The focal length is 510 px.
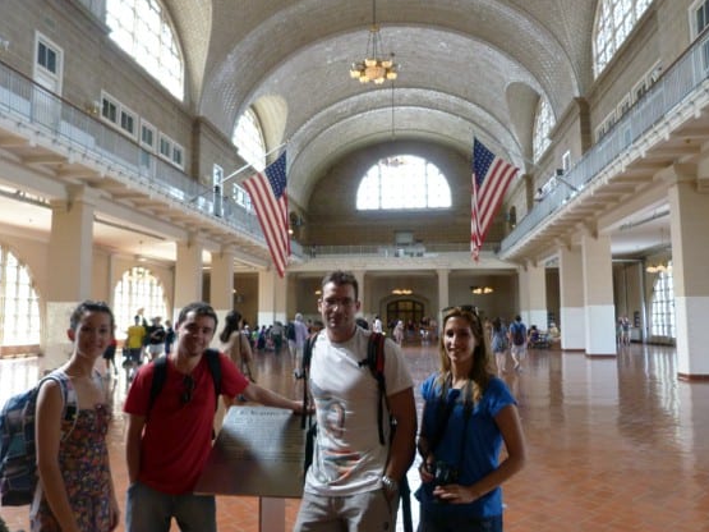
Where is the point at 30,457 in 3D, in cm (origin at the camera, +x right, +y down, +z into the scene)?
(-128, 75, 202)

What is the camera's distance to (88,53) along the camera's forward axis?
13891 mm

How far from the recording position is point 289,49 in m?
23.3

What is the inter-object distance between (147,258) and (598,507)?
87.9ft

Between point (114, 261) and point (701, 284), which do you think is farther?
point (114, 261)

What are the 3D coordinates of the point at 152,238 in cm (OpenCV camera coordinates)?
(-796, -108, 2013)

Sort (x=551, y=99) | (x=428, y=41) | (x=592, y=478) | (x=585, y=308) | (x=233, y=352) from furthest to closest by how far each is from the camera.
(x=428, y=41), (x=551, y=99), (x=585, y=308), (x=233, y=352), (x=592, y=478)

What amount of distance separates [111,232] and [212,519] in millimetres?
18393

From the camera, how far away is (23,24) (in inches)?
453

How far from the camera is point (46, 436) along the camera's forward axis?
1910mm

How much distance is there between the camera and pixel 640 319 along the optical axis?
91.8 ft

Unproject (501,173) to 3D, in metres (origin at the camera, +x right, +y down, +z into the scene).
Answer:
(3.28, -2.07, 11.30)

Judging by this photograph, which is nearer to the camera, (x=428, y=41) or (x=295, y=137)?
(x=428, y=41)

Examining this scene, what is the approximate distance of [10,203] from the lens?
14100 millimetres

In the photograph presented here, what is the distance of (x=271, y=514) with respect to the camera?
2.52m

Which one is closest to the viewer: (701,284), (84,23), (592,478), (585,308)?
(592,478)

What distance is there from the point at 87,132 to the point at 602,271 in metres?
16.2

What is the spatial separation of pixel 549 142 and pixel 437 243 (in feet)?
52.5

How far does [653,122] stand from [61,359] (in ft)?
45.9

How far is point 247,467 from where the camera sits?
233 cm

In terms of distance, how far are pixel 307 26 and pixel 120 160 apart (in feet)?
42.7

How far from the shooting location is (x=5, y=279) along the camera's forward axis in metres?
18.7
